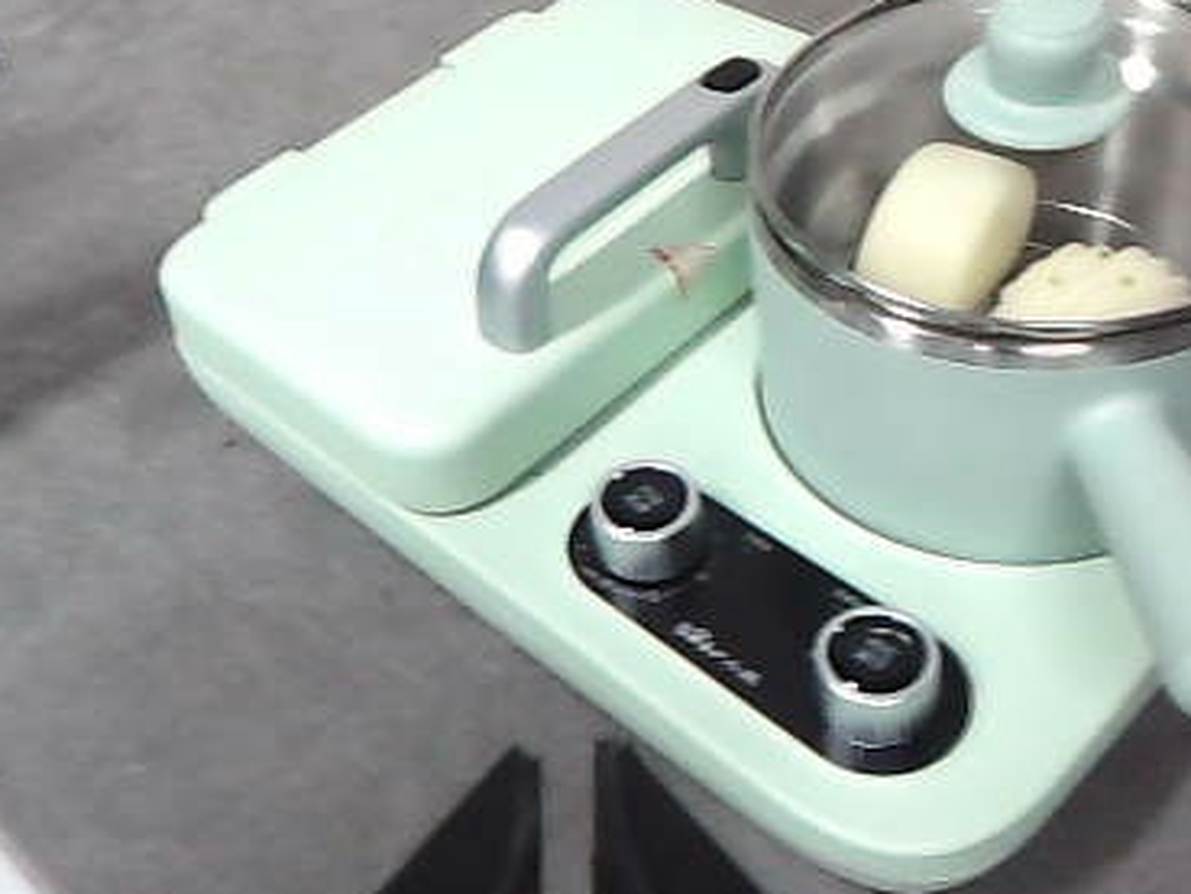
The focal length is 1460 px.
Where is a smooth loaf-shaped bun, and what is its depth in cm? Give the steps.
Location: (946, 231)
Edge pixels: (881, 197), (1016, 251)
Span in the image = √((1016 − 881)² + (251 − 197)²) = 145 px
Real span ≈ 4.2 cm
Distance = focal length × real span ÷ span in the image = 1460 × 4.2 ÷ 145 = 42.3 cm
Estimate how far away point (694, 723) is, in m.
0.399
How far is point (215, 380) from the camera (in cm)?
52.6
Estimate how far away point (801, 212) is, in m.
0.424
